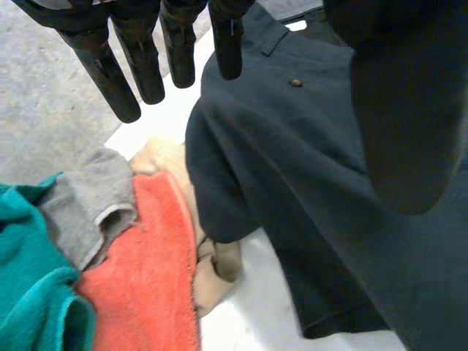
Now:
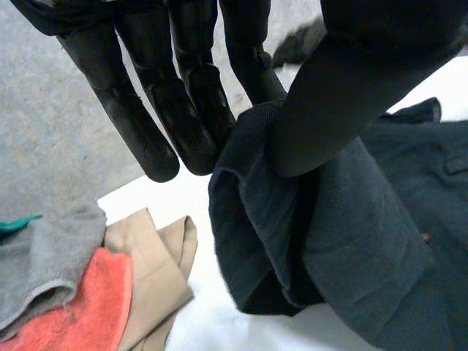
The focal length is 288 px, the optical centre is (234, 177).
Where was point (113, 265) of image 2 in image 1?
[157, 183]
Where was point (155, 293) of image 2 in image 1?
hidden
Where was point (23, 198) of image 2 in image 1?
[33, 165]
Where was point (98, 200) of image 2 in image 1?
[105, 144]
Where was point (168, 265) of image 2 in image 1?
hidden
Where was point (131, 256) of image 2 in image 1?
[169, 170]
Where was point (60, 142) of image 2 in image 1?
[41, 98]
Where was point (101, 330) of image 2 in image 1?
[174, 232]
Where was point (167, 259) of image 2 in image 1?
hidden
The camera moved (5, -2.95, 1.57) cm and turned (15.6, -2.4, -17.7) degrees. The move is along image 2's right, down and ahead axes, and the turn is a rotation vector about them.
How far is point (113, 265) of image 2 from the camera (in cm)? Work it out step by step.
In image 1: (157, 183)
Lens distortion: small
With the camera's turn undone = (157, 183) rotated by (-15.6, 2.4, 17.7) degrees = (157, 239)
Shift in x = 157 - 113 = 44 px
Pixels from centre = 157 - 234 = -77 px
Depth = (focal length * move right - pixels from centre * move ahead) / shift = (288 * 5 - (-77) * 1.57) / 44 = (1440 - (-120.89)) / 44 = 1560.89 / 44 = 35.5 cm
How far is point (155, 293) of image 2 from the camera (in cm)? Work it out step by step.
In image 1: hidden, so can't triangulate
Depth ≈ 31.6 cm
